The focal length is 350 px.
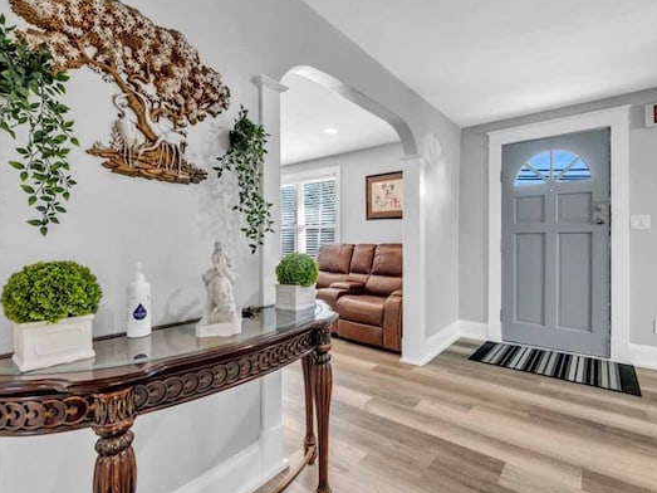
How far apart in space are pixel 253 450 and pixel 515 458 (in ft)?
4.27

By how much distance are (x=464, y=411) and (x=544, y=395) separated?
2.26 ft

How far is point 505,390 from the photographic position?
252cm

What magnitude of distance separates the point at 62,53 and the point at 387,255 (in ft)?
11.7

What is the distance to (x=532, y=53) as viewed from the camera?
7.62 ft

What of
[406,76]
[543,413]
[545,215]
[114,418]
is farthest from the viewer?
[545,215]

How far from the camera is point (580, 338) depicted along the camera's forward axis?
10.3 feet

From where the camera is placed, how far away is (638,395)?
2.38 metres

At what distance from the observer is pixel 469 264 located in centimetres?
379

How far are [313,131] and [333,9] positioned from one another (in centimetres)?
215

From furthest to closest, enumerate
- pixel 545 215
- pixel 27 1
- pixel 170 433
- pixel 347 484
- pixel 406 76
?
pixel 545 215 → pixel 406 76 → pixel 347 484 → pixel 170 433 → pixel 27 1

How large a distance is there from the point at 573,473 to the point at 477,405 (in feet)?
2.31

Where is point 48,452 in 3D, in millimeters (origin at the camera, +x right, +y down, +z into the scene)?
(-813, 598, 1047)

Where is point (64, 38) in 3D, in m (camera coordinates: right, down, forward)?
(-0.77, -0.61, 1.07)

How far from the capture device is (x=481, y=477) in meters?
1.61

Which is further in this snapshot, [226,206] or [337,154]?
[337,154]

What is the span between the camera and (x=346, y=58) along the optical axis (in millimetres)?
2135

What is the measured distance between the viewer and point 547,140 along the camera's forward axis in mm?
3299

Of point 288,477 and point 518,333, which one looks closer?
point 288,477

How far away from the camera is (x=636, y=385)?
254 cm

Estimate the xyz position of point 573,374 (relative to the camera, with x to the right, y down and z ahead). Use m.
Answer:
(1.97, 1.03, 2.77)

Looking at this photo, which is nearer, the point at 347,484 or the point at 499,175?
the point at 347,484

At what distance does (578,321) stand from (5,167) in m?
3.92
